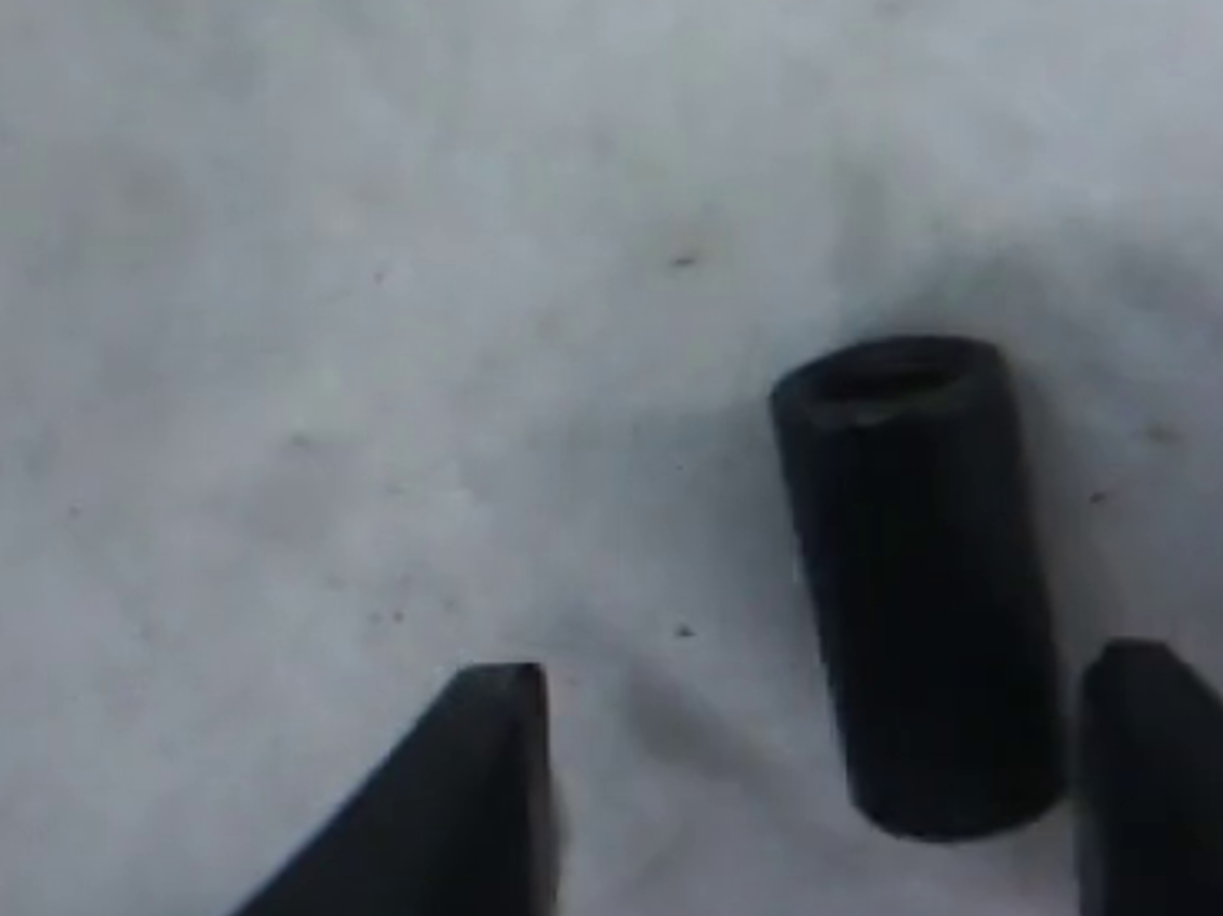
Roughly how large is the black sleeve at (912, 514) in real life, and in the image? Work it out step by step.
Physical span ≈ 3.9 cm
Opposite edges: (881, 338), (969, 836)
Span in the image = √((969 - 881)² + (836 - 338)²) = 506 px
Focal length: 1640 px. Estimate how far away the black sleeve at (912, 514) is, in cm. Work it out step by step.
Depth = focal length × physical span / span in the image = 1640 × 3.9 / 506 = 12.6 cm
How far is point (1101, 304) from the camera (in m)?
0.132
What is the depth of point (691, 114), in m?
0.132
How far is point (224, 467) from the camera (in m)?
0.144
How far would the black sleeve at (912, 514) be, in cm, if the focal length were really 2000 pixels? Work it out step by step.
Depth = focal length × physical span / span in the image = 2000 × 3.9 / 506 = 15.4 cm
